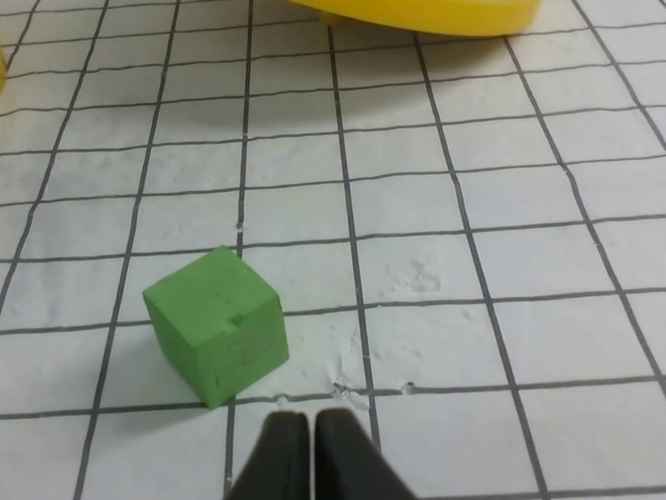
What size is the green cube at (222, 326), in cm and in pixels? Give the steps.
Physical size ≈ 4.7 cm
Edges: (183, 268), (257, 379)
Size in pixels = √((257 − 183)² + (379 − 268)²) = 133 px
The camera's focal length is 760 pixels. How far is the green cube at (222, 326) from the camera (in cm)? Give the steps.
Distance from the camera = focal length × physical size / size in pixels = 760 × 4.7 / 133 = 26.9 cm
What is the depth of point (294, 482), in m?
0.092
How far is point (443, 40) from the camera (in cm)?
44.1
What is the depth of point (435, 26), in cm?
36.9
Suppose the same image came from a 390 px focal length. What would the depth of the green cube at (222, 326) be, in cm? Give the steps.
Distance from the camera = focal length × physical size / size in pixels = 390 × 4.7 / 133 = 13.8 cm
